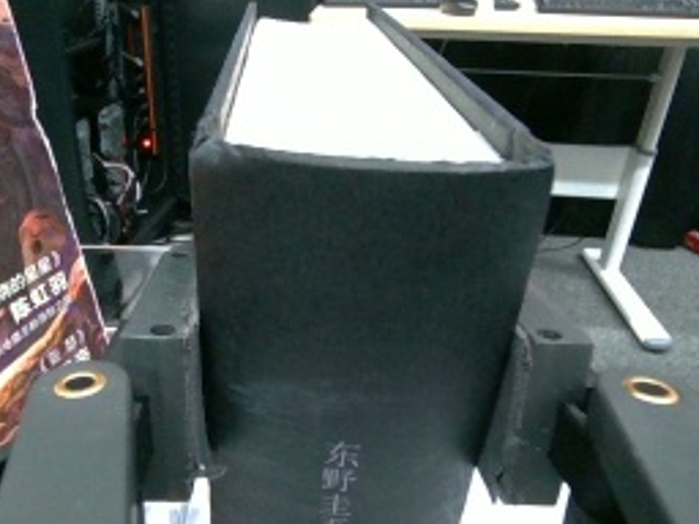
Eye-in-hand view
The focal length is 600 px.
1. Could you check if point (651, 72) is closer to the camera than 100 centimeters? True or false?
False.
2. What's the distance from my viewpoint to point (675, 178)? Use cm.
It's about 197.9 centimeters away.
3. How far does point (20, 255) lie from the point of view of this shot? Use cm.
Maybe 18.7 centimeters.
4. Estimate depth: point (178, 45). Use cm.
Roughly 167.5 centimeters.
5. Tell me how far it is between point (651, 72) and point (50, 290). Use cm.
About 186.2 centimeters.
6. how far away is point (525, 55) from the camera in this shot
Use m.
It's about 1.723 meters away.
